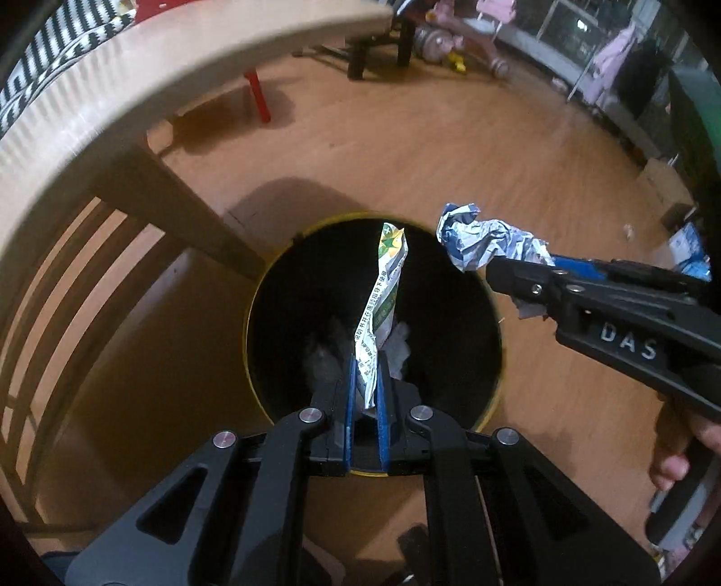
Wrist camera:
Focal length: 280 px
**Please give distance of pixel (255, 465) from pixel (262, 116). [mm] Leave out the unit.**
886

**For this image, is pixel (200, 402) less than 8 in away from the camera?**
No

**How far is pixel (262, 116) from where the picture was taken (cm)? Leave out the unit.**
67.5

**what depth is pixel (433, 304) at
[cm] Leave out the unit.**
38.1

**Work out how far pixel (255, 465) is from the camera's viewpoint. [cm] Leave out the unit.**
6.2

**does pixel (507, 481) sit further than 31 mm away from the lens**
Yes

